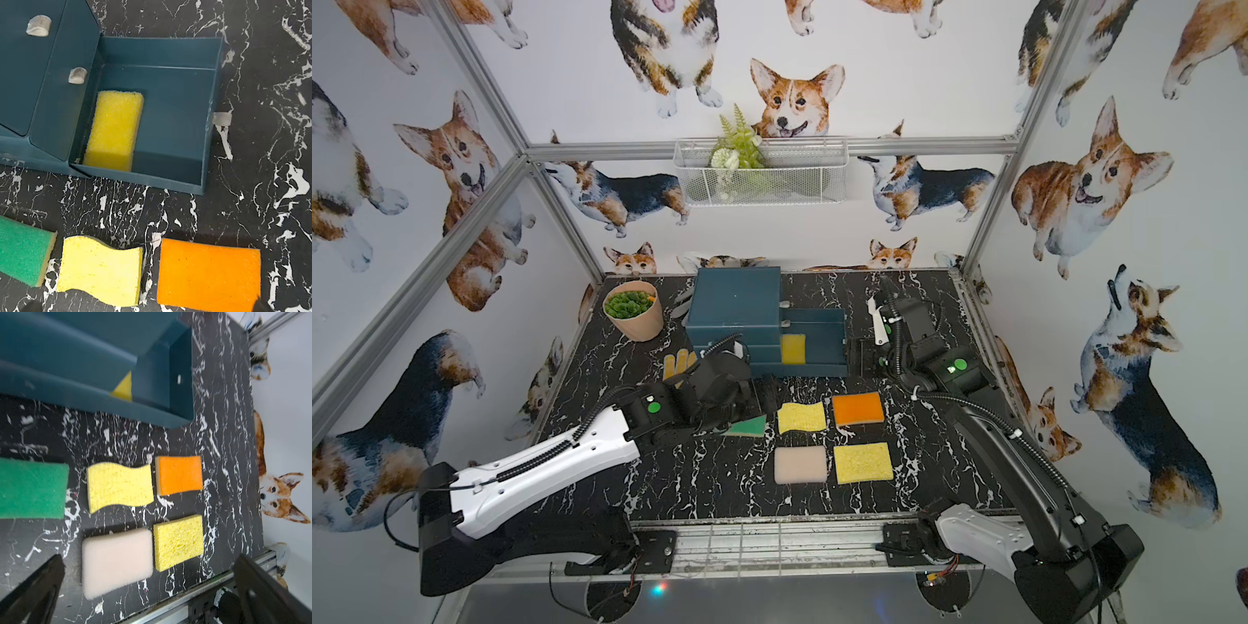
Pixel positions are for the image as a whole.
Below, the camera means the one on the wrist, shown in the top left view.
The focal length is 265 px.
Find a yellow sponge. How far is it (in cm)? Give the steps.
Location: (113, 130)
Endpoints: (106, 168), (120, 91)
Apparent size = √((120 − 106)² + (168 − 91)²) = 78 px
Real size ≈ 11.1 cm
Depth = focal length × real size / apparent size = 265 × 11.1 / 78 = 37.7 cm
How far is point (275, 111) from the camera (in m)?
0.36
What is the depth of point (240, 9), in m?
0.41
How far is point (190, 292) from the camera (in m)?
0.31
